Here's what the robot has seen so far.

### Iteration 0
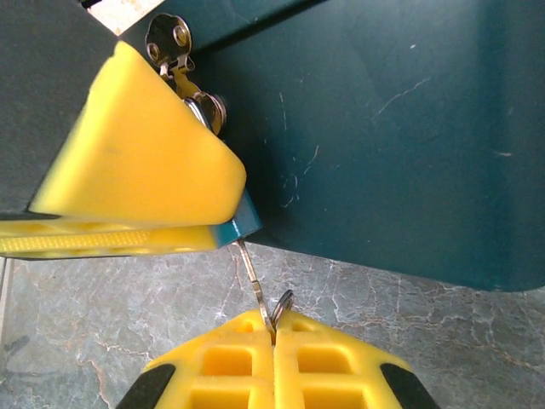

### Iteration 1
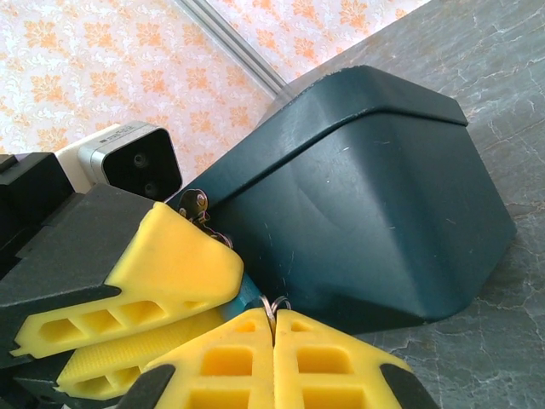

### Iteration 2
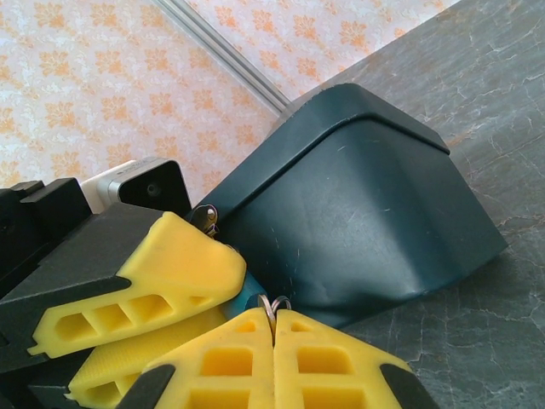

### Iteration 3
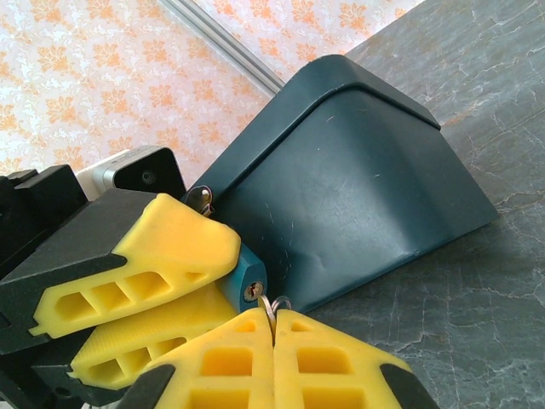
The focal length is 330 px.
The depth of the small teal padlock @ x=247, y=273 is 11 cm.
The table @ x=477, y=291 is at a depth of 17 cm.
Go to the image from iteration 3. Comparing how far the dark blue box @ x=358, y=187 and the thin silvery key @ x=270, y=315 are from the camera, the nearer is the thin silvery key.
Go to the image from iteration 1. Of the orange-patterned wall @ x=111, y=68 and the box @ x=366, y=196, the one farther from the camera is the orange-patterned wall.
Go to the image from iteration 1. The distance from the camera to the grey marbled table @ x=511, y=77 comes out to 24 cm.
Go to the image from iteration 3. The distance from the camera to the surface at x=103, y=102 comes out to 65 cm.
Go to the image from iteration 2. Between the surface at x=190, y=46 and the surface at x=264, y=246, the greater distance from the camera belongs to the surface at x=190, y=46.
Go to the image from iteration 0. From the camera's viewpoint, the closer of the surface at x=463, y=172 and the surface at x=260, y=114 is the surface at x=463, y=172.
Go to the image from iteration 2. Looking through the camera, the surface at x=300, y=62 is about 69 cm away.
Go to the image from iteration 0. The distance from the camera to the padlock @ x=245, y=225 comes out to 8 cm.
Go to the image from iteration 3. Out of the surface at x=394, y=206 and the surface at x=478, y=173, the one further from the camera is the surface at x=478, y=173.
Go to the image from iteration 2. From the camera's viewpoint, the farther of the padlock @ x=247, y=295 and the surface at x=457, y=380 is the surface at x=457, y=380.
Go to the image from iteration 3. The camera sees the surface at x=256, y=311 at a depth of 9 cm.
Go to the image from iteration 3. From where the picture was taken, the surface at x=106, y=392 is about 12 cm away.
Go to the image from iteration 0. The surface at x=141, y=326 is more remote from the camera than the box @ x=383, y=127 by 17 cm.
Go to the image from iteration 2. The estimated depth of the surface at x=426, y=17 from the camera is 46 cm.
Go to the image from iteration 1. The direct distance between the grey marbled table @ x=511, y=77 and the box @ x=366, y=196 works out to 23 cm.
